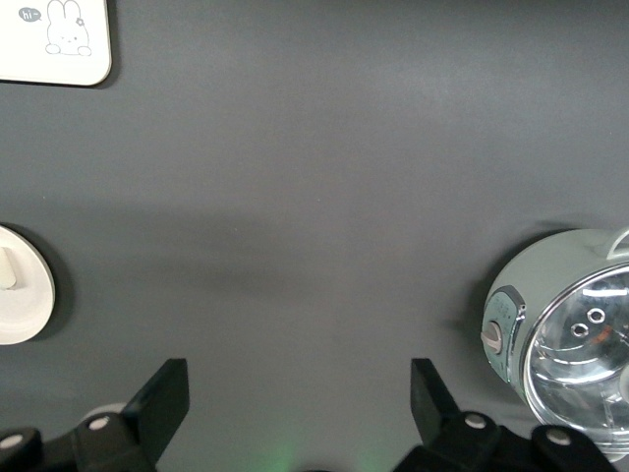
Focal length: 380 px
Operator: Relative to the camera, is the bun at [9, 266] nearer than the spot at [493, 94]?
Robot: no
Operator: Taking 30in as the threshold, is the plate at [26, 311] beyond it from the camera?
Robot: no
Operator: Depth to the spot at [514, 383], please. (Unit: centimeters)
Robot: 45.0cm
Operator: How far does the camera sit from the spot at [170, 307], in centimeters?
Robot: 58.2cm
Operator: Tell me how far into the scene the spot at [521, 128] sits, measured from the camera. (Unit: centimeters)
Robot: 48.2cm
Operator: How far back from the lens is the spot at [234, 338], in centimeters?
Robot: 59.0cm
